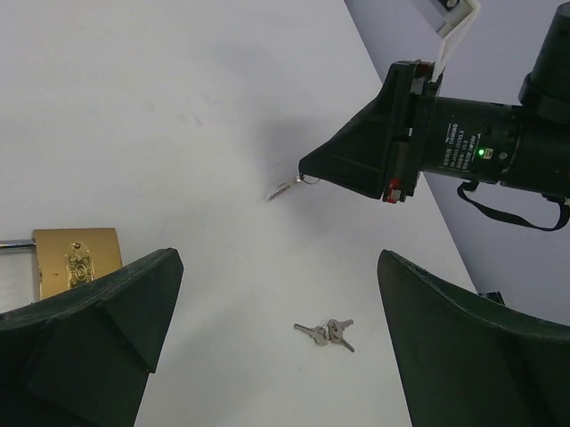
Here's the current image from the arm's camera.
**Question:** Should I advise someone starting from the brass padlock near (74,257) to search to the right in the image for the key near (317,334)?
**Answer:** yes

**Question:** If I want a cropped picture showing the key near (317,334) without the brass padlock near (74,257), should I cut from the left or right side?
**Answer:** left

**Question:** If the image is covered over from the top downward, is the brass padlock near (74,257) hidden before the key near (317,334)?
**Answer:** yes

